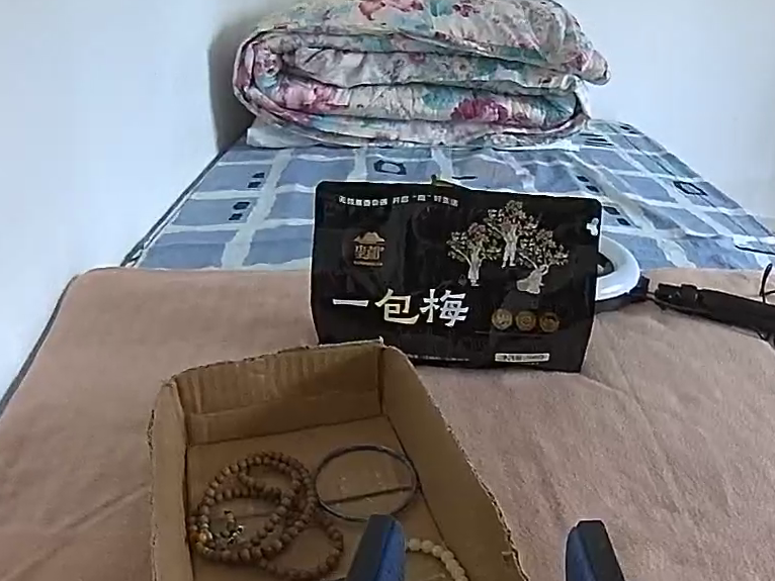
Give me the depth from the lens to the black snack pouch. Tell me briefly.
Around 50.6 centimetres.
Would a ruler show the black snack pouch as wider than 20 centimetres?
no
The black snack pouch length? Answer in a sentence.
I'd guess 23.3 centimetres.
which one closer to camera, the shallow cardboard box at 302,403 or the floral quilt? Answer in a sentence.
That would be the shallow cardboard box.
